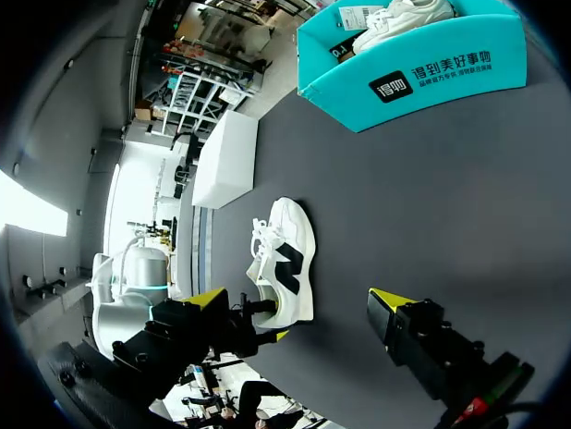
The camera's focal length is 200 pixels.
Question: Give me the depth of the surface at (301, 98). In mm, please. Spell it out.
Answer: Five hundred twenty-one millimetres.

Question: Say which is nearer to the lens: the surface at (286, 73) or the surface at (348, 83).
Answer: The surface at (348, 83).

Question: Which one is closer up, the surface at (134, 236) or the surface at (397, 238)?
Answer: The surface at (397, 238).

